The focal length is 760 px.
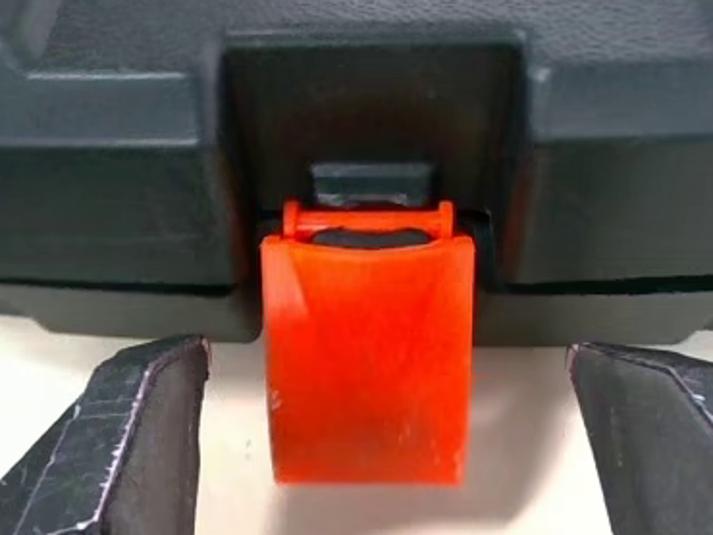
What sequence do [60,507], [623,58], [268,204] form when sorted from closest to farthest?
[60,507] → [623,58] → [268,204]

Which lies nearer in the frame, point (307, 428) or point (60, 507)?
point (60, 507)

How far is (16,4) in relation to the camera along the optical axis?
0.291 ft

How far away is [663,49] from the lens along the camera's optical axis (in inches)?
3.18

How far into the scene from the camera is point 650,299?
0.106m

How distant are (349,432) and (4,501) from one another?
4.9 centimetres

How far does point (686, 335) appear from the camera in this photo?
0.393 feet

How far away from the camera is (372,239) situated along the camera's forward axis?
95mm

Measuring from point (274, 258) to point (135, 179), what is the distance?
19 millimetres

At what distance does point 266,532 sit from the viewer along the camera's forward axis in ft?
0.386

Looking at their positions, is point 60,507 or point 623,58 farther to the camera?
point 623,58

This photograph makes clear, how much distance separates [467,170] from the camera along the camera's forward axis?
96mm

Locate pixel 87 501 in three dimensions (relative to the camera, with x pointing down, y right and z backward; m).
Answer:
(0.019, -0.022, -0.061)

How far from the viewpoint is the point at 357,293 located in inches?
3.72

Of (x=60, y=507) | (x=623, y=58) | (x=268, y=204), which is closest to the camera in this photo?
(x=60, y=507)

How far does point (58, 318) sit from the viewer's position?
4.85 inches

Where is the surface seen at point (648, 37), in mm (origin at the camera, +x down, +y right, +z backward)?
(-24, 30, -82)

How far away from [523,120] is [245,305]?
4.9cm

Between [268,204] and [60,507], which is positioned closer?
[60,507]

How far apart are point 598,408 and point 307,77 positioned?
0.056 m

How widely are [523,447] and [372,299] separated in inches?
1.79

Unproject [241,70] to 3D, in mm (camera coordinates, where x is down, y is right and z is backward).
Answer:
(-22, -13, -87)
